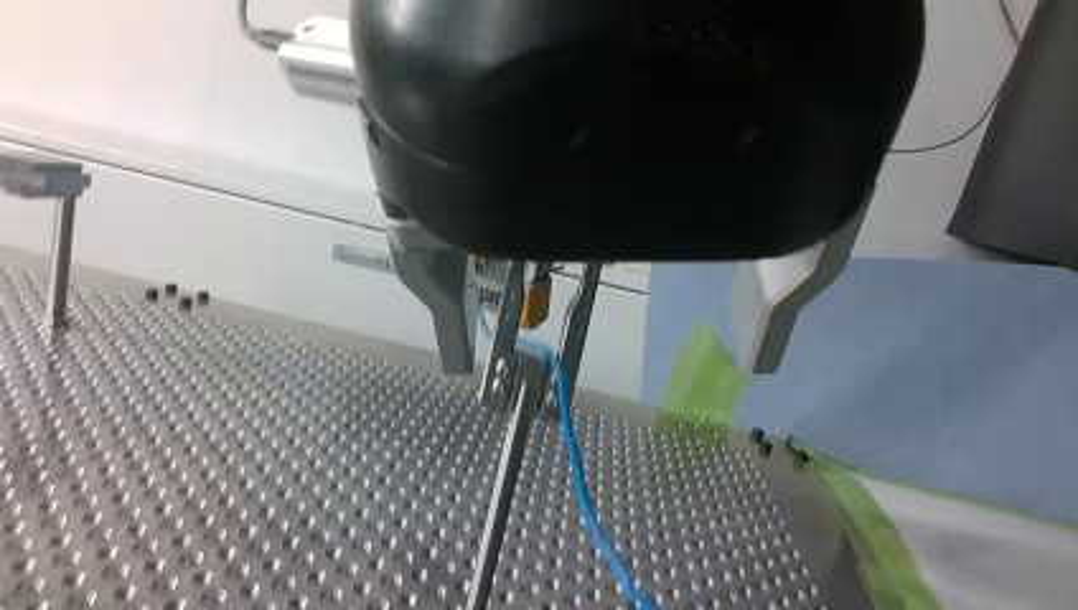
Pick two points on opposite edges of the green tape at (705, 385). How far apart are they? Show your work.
Real span ≈ 6.8 cm
Opposite edges: (674, 367), (745, 386)
Apparent span = √((745 - 674)² + (386 - 367)²) = 73 px
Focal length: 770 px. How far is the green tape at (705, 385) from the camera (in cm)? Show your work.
Distance = focal length × real span / apparent span = 770 × 6.8 / 73 = 71.7 cm
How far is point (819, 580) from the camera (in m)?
0.434
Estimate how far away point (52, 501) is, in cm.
33.7
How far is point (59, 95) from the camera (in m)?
1.272
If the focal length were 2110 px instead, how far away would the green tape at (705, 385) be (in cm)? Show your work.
Distance = focal length × real span / apparent span = 2110 × 6.8 / 73 = 196.5 cm
